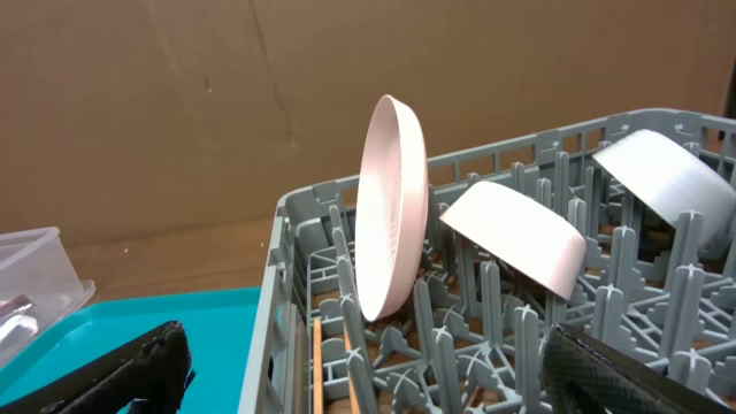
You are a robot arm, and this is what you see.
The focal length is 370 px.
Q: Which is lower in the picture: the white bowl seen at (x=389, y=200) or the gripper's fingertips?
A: the gripper's fingertips
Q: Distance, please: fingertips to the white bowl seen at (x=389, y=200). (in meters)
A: 0.278 m
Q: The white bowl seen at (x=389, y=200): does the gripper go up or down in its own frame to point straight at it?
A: down
